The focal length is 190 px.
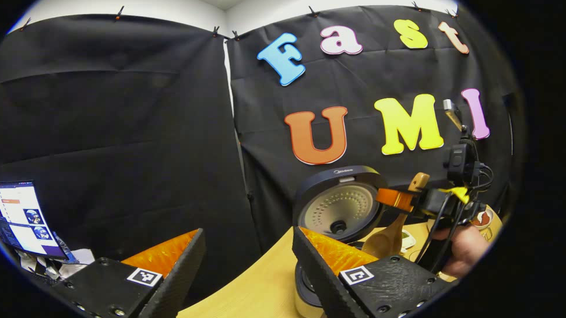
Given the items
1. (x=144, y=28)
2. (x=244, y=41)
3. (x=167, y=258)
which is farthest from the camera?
(x=244, y=41)

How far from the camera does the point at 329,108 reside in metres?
0.86

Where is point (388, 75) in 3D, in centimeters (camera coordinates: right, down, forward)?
(54.6, -44.9, 73.4)

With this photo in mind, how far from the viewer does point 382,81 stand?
75.0 centimetres

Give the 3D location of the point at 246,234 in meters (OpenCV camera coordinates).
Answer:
(-0.203, 0.517, 1.019)

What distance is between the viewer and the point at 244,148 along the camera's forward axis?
1028mm

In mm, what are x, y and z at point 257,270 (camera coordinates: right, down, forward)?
(-61, 389, 473)

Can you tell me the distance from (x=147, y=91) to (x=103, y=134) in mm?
296

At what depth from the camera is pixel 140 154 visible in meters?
0.59

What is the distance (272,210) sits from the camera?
1029 mm

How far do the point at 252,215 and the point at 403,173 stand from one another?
87.2cm

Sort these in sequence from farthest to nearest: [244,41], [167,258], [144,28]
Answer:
[244,41] > [144,28] > [167,258]

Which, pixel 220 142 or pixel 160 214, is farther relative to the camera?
pixel 220 142

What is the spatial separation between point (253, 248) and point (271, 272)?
26.24 inches

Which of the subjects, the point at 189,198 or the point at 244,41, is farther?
the point at 244,41

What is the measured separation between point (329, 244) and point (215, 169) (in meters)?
0.86

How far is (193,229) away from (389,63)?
53.04 inches

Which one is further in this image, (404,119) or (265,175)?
(265,175)

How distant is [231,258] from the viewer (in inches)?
35.66

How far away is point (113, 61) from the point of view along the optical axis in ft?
1.44

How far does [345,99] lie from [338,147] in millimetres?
264

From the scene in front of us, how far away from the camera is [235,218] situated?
0.97m

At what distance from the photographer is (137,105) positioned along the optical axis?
1.873 feet
